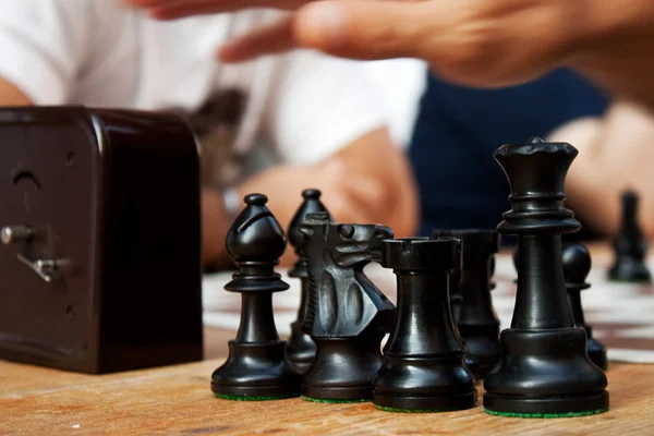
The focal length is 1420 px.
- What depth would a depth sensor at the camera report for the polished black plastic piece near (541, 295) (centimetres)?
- 41 cm
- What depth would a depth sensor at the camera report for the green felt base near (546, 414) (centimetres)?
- 39 cm
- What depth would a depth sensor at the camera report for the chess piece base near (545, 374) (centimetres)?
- 40 cm
